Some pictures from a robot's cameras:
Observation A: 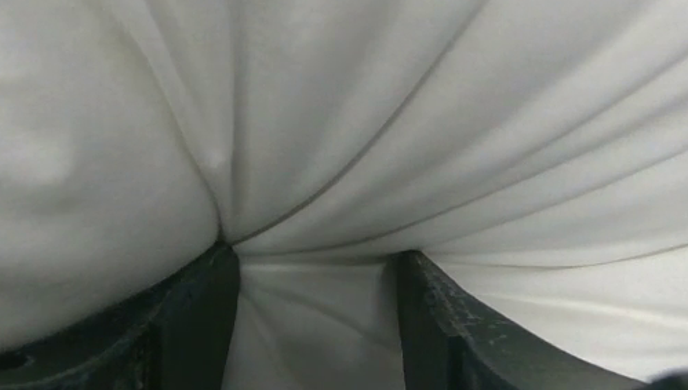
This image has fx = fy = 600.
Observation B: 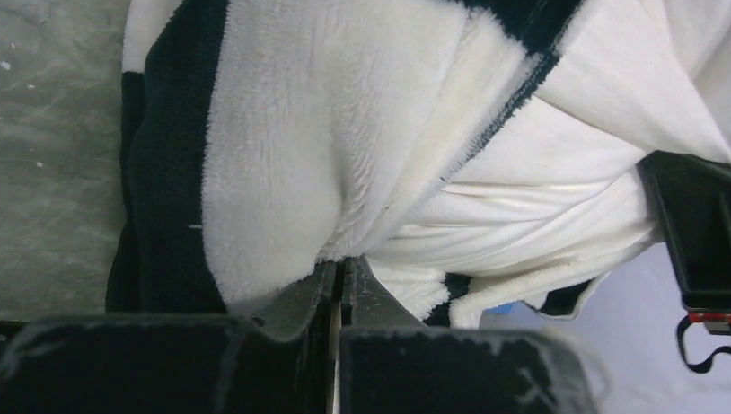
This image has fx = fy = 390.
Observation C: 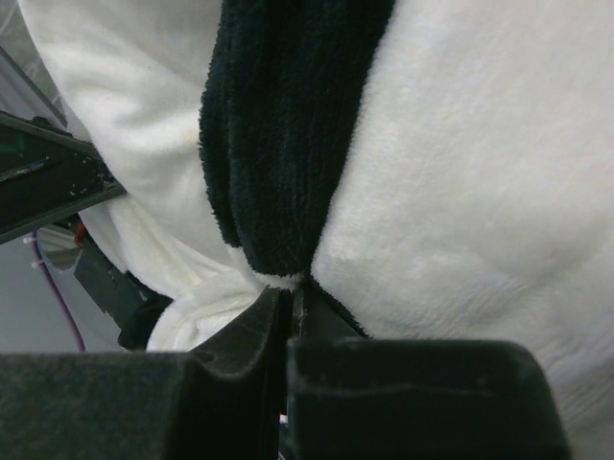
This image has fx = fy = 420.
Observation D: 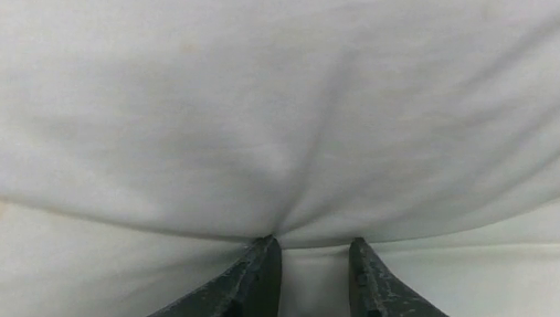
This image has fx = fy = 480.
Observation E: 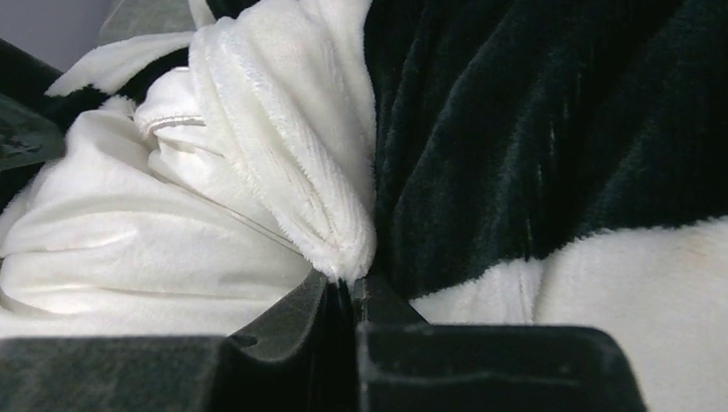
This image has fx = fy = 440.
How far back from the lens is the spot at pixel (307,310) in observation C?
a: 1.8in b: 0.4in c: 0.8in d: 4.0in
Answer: d
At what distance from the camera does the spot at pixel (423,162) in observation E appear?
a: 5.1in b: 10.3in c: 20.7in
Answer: a
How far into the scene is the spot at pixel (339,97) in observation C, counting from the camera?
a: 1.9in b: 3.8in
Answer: b
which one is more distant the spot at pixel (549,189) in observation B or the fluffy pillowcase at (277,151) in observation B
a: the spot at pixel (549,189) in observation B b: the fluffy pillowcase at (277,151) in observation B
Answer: a
